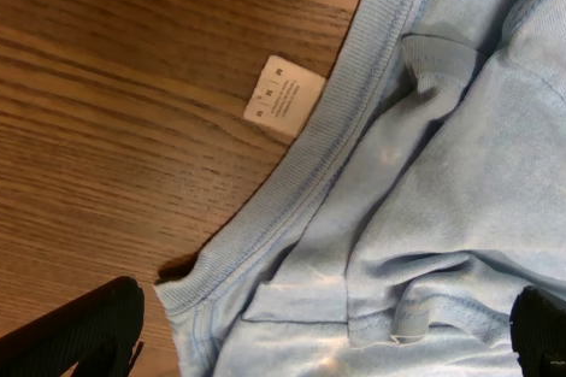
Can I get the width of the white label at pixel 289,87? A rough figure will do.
approximately 22 mm
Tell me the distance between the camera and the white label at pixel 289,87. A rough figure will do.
approximately 145 mm
